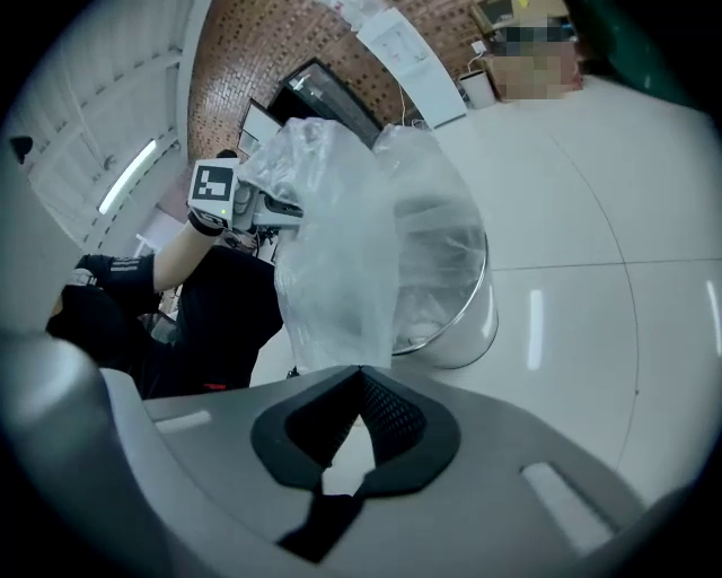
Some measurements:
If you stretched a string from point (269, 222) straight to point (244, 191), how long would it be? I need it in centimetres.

6.0 cm.

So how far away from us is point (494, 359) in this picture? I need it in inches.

11.8 in.

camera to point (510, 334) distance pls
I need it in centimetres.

29.9 cm.

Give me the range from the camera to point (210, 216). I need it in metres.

0.181 m.

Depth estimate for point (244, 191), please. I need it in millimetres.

199 mm.

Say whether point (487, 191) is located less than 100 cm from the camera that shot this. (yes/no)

Yes.

